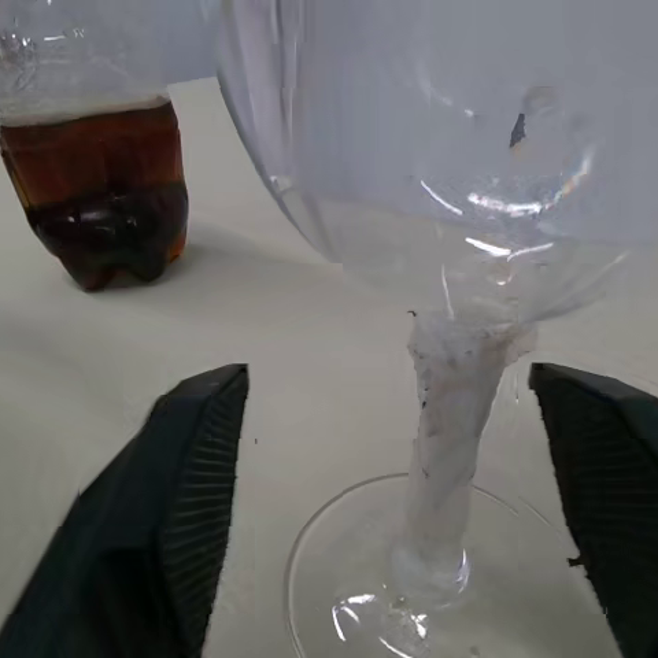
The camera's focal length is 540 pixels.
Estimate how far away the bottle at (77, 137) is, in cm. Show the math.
True size ≈ 7.4 cm
Endpoints: (3, 157), (174, 113)
Size in pixels = √((174 - 3)² + (157 - 113)²) = 177 px
Distance = focal length · true size / size in pixels = 540 · 7.4 / 177 = 22.6 cm
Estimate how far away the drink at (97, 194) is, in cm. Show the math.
True size ≈ 7.2 cm
Endpoints: (86, 118), (111, 279)
Size in pixels = √((111 - 86)² + (279 - 118)²) = 163 px
Distance = focal length · true size / size in pixels = 540 · 7.2 / 163 = 23.9 cm
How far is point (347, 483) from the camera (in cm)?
15.5
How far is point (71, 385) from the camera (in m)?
0.200
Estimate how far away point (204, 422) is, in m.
0.074
